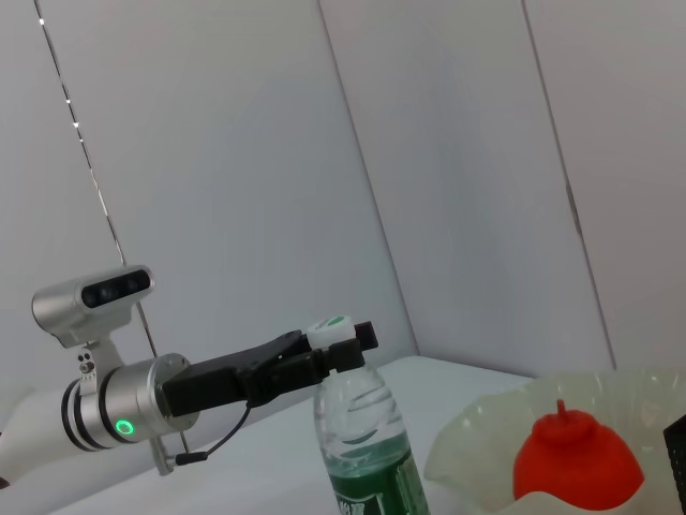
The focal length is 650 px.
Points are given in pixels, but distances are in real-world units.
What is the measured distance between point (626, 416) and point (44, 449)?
447mm

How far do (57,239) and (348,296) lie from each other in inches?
15.64

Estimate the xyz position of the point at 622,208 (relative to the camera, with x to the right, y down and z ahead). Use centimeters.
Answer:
(23.4, -4.3, 56.3)

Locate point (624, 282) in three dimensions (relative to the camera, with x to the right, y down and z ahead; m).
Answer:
(0.246, 0.022, 0.588)

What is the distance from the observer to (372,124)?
908mm

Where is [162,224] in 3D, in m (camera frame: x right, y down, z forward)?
(-0.244, -0.044, 0.846)

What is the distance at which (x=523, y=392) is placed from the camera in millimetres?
560

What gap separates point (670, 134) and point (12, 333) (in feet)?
2.368

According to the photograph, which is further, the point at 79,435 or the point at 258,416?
the point at 258,416

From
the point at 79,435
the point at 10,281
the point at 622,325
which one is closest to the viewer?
the point at 79,435

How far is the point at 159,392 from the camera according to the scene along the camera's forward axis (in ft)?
1.503

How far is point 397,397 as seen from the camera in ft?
2.659

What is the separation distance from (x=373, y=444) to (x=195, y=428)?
507 mm

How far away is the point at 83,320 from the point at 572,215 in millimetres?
436

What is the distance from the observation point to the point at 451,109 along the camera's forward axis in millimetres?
737

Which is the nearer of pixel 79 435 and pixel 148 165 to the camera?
pixel 79 435

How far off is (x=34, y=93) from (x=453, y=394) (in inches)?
24.12

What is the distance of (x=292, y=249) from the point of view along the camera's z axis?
36.26 inches

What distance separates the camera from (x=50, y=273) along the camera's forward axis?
791 millimetres

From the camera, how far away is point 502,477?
19.88 inches

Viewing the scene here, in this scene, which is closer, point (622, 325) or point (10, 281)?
point (622, 325)

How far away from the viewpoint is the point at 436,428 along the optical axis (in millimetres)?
684

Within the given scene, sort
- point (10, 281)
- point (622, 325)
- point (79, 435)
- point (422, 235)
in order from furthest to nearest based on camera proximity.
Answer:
point (422, 235), point (10, 281), point (622, 325), point (79, 435)
